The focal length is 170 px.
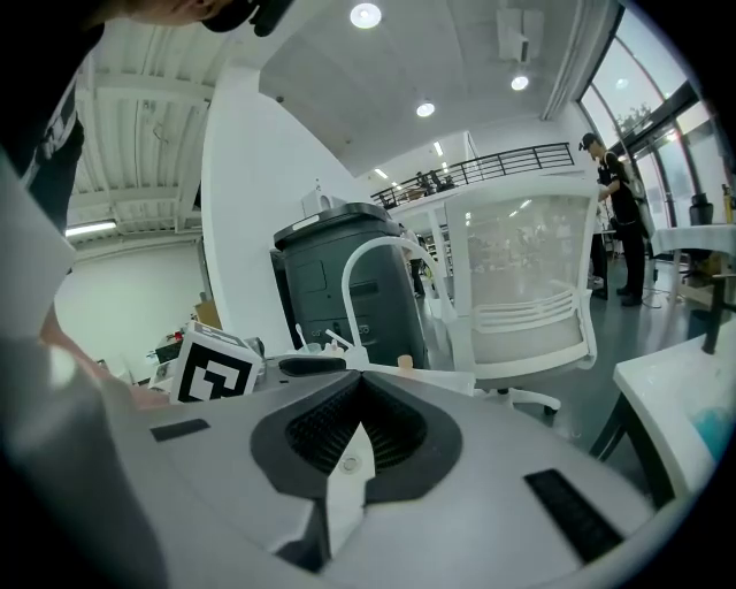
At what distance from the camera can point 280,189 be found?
1.69 m

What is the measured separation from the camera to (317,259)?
69.1 centimetres

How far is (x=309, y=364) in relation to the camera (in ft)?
0.69

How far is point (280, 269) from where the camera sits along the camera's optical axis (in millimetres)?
947

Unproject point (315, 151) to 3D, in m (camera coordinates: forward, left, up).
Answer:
(2.254, 0.802, 2.154)

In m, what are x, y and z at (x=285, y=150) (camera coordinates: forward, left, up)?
(1.762, 1.040, 1.777)

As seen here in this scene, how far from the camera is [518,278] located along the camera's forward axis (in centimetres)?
36.8

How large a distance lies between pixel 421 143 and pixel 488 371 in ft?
20.59

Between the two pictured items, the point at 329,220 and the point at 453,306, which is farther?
the point at 329,220

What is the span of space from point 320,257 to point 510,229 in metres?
0.64

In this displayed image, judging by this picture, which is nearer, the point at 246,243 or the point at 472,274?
the point at 472,274

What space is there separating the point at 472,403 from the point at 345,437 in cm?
7.2

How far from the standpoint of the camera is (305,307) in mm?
758

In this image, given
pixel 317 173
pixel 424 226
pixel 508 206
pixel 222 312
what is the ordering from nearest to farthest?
pixel 508 206, pixel 222 312, pixel 317 173, pixel 424 226

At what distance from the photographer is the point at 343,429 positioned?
7.9 centimetres

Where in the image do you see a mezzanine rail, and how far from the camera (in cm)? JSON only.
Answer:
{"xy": [506, 162], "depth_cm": 334.9}

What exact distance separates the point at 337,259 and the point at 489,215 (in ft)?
1.70

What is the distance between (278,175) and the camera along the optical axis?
1675 millimetres
